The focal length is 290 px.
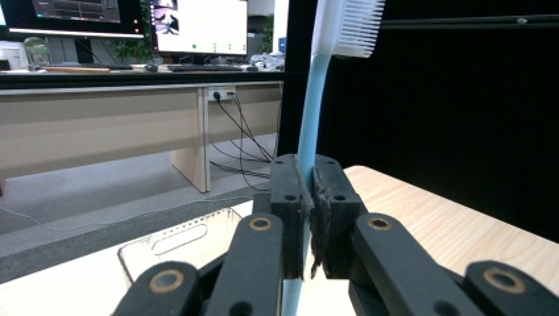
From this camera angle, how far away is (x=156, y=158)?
224.7 cm

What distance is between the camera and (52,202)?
159.6 centimetres

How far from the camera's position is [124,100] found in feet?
4.335

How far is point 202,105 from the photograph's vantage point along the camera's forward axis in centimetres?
157.1

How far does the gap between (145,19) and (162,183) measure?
1.031 meters

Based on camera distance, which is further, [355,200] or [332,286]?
[332,286]

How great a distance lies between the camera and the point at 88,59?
163.8 centimetres

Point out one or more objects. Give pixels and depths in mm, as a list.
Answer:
- container [178, 248]: 267 mm
- toothbrush [315, 99]: 94 mm

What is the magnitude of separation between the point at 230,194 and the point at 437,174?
3.803 ft

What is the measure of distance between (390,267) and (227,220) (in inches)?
9.90

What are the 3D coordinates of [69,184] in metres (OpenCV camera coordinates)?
(-1.324, 0.168, 1.788)

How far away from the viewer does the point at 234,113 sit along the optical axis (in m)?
1.710

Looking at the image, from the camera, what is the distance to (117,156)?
1.388 meters

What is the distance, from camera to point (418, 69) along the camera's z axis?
3.612 ft

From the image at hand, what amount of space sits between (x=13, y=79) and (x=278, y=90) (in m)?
1.333

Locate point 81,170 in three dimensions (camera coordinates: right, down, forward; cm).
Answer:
(-137.6, 8.5, 197.1)

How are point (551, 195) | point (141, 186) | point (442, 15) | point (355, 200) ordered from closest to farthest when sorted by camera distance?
point (355, 200) < point (551, 195) < point (442, 15) < point (141, 186)

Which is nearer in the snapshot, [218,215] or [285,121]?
[218,215]
